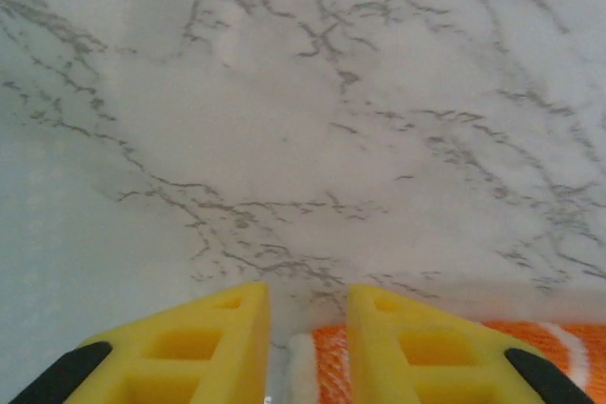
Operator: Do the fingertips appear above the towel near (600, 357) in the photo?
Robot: Yes
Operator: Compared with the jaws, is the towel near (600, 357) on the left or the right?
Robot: Right
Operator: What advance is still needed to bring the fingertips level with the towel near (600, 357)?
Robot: 0.8 cm
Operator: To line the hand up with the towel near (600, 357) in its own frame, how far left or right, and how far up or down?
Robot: 8.1 cm to the right, then 2.8 cm down
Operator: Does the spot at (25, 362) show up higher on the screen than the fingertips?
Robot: No
